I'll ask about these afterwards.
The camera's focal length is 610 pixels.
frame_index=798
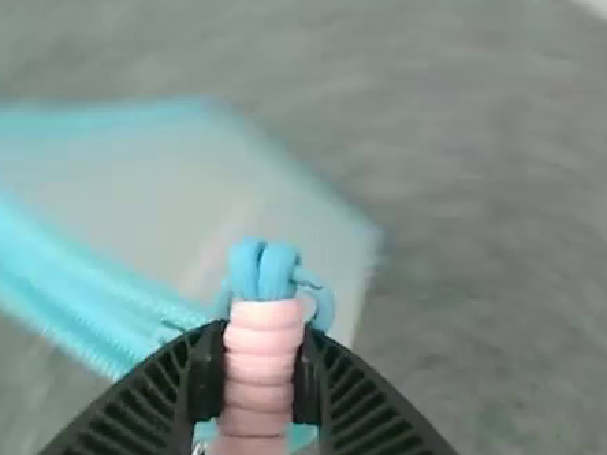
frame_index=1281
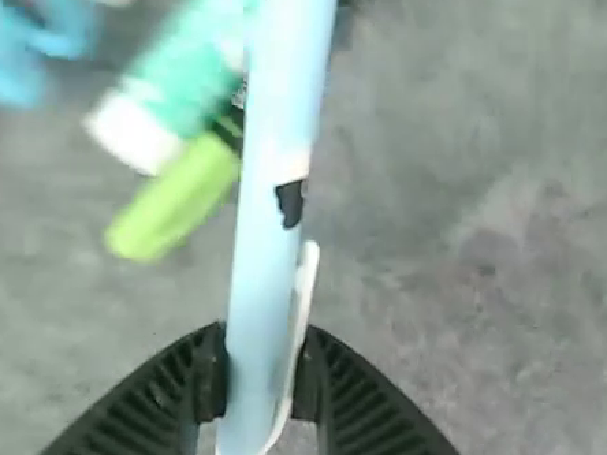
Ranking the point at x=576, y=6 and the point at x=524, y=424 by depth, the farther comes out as the point at x=524, y=424.
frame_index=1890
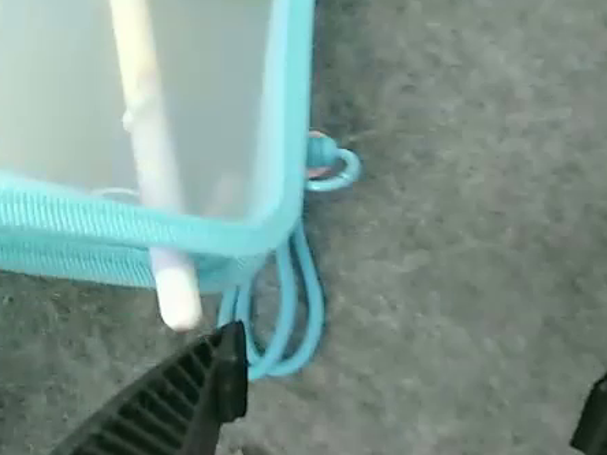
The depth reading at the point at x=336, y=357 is 10.3 inches.
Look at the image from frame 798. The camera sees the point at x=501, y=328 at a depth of 13.5 inches.
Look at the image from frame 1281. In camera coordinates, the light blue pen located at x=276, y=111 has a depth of 4.0 inches.
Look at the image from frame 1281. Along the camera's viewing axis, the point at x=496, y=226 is 7.0 inches out.
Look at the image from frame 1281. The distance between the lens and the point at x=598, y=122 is 6.8 inches.
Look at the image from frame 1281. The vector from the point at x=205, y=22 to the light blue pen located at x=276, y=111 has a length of 2.2 inches.
